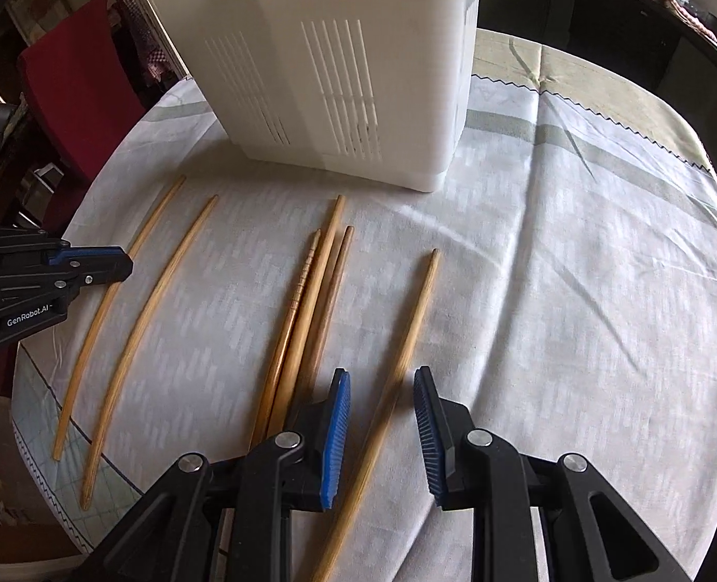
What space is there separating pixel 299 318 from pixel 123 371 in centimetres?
12.1

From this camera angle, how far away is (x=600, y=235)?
13.6 centimetres

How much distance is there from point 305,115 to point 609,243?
0.17 meters

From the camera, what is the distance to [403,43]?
81mm

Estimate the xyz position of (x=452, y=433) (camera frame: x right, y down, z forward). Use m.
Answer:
(0.026, 0.040, 0.081)

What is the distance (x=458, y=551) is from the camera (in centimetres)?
9.5

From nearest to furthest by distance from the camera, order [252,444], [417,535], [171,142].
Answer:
[417,535]
[252,444]
[171,142]

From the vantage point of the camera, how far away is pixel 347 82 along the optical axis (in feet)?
0.35

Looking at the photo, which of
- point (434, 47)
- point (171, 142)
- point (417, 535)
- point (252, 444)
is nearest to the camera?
point (434, 47)

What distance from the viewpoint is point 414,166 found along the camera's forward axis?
0.468 feet

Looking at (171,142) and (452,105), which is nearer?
(452,105)

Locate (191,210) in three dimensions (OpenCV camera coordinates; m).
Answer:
(-0.110, -0.053, 0.186)

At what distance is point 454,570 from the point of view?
0.09m

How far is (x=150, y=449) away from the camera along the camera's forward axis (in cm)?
13.2

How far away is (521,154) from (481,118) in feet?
0.13

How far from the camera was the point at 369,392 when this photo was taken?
0.13 metres

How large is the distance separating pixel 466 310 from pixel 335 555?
0.12 metres

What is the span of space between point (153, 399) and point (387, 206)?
16.5 centimetres

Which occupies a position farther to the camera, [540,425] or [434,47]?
[540,425]

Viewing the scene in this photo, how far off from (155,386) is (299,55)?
0.574 feet

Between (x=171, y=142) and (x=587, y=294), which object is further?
(x=171, y=142)

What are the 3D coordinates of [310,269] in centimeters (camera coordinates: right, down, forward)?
(-2.3, -1.0, 15.3)

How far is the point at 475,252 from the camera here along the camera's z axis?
14.3 centimetres
